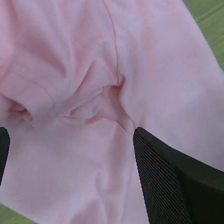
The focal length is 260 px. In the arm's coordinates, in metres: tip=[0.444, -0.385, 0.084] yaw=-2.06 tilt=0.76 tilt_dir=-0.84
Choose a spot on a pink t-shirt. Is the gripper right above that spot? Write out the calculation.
Pink t-shirt: pixel (66, 37)
Spot straight below the gripper: (51, 114)
Gap right in the image ≈ 0.012 m
Gap up in the image ≈ 0.056 m
Image right, in the arm's axes = (cos(yaw), sin(yaw)) = (cos(-2.06), sin(-2.06)) = (-0.470, -0.883)
Image up, in the arm's axes = (-sin(yaw), cos(yaw)) = (0.883, -0.470)
Move = gap right · image right + gap up · image up = 0.012 · (-0.470, -0.883) + 0.056 · (0.883, -0.470) = (0.044, -0.037) m
Target = tip + move = (0.444, -0.385) + (0.044, -0.037) = (0.488, -0.422) m
Distance to move = √(0.044² + (-0.037)²) = 0.057 m
Lined up (within 0.02 m)? 0.057 ≥ 0.02, so no
